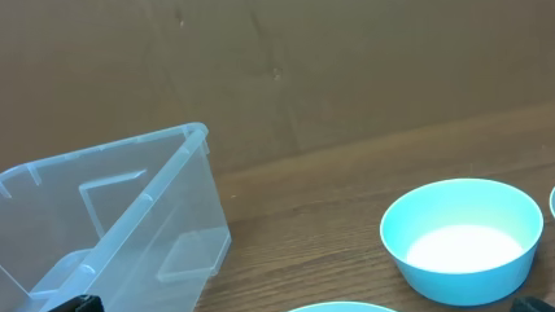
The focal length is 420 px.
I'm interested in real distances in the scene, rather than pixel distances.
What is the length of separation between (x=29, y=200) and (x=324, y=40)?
41.7cm

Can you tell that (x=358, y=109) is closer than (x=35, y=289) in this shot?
No

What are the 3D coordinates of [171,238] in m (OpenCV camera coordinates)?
(-0.087, 0.069, 0.351)

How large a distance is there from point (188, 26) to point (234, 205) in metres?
0.250

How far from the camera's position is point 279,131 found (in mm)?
632

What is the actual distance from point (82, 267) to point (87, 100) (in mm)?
447

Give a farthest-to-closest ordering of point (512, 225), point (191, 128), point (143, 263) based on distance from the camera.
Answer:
point (191, 128) → point (512, 225) → point (143, 263)

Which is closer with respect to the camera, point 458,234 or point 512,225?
point 512,225

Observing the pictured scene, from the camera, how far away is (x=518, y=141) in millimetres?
480

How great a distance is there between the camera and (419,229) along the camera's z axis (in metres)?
0.381

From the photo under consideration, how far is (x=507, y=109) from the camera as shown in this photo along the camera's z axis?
0.564 m

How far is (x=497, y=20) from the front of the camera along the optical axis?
0.526m

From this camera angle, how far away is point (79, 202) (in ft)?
1.665

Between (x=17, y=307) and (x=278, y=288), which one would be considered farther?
(x=17, y=307)

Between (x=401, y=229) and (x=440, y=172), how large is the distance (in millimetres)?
134

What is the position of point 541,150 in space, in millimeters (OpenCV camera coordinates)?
(292, -6, 448)

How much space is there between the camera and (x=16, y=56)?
2.072 ft

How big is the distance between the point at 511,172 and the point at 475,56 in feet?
0.637

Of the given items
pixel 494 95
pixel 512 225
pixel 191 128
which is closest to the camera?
pixel 512 225

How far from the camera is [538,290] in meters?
0.290

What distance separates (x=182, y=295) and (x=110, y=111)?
1.254 ft

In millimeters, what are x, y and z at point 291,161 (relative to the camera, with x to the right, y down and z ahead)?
(21, 8, 627)

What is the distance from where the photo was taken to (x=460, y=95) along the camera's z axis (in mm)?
573
